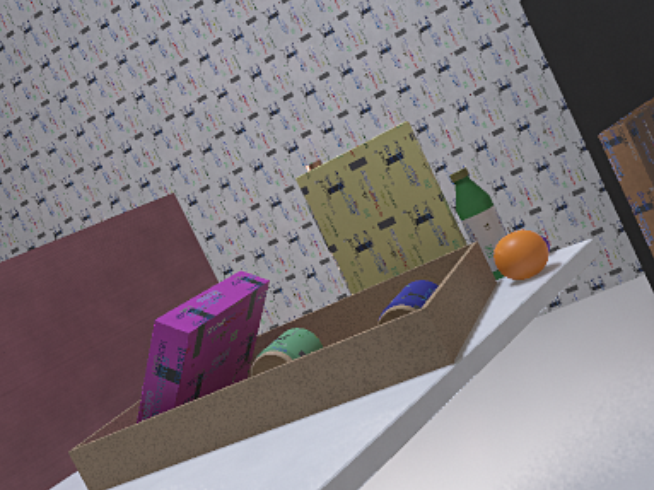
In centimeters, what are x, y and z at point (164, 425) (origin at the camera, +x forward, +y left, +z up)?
(118.1, 22.9, -25.6)

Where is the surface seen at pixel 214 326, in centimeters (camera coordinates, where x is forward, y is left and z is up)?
(127.4, 16.9, -12.3)

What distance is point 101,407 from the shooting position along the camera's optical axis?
5.222 feet

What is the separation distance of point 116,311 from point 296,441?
0.787m

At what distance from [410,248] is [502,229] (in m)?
0.150

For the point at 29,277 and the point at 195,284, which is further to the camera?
the point at 195,284

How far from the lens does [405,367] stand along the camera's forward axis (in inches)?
41.40

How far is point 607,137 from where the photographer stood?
8.221 feet

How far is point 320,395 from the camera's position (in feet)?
3.593

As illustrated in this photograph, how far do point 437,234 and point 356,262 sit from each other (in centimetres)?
14.4

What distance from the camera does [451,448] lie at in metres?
2.727

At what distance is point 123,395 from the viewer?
1.637m

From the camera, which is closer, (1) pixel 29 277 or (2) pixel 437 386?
(2) pixel 437 386

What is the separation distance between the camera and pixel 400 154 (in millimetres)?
1437

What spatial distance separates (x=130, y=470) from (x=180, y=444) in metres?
0.101

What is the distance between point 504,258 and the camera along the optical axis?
1.299 m
